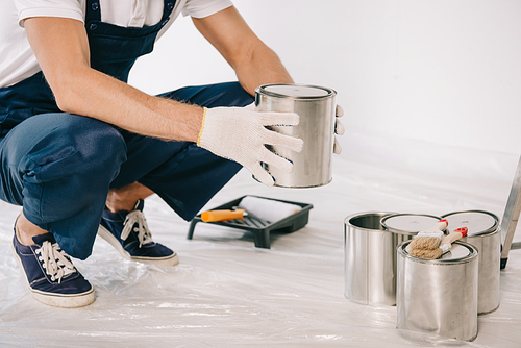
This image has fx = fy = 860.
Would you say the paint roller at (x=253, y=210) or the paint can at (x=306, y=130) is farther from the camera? paint roller
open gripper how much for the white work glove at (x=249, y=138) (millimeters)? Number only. 119
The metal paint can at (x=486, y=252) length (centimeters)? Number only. 20.8
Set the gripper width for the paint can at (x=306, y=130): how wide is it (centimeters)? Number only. 13.5
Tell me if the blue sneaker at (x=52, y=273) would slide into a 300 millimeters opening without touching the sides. Yep
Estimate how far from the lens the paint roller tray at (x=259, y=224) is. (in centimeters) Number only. 227.6
